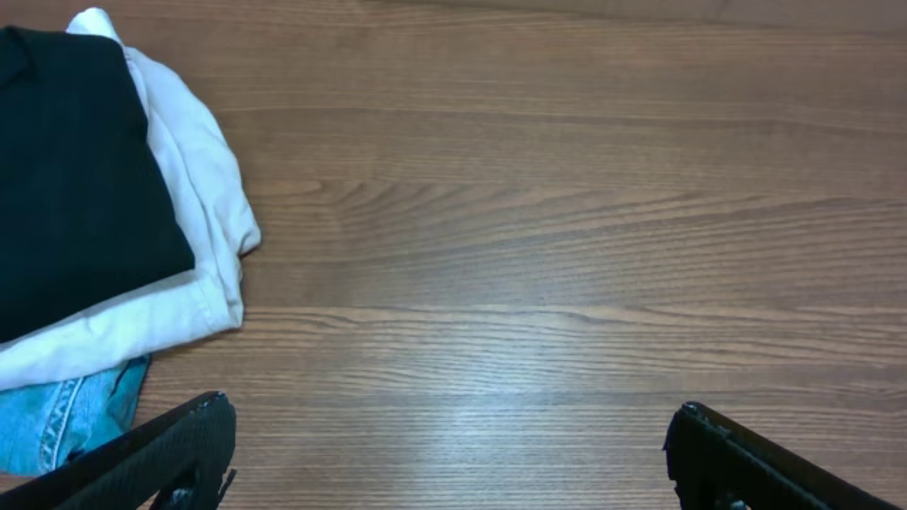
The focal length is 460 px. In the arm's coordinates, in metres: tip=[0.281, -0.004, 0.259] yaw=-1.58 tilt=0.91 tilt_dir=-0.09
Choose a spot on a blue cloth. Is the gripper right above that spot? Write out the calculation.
Blue cloth: at (64, 417)
Going straight down, the gripper lands at: (416, 459)
Gap right in the picture ≈ -0.229 m
Gap up in the picture ≈ 0.021 m
Picture right, in the arm's axes = (cos(yaw), sin(yaw)) = (cos(-1.58), sin(-1.58)) = (-0.009, -1.000)
Picture up, in the arm's axes = (-sin(yaw), cos(yaw)) = (1.000, -0.009)
Move = gap right · picture right + gap up · picture up = -0.229 · (-0.009, -1.000) + 0.021 · (1.000, -0.009) = (0.023, 0.229) m
Target = tip + move = (0.281, -0.004) + (0.023, 0.229) = (0.304, 0.225) m
Distance to move = √(0.023² + 0.229²) = 0.230 m
Lined up (within 0.02 m)? 0.230 ≥ 0.02, so no
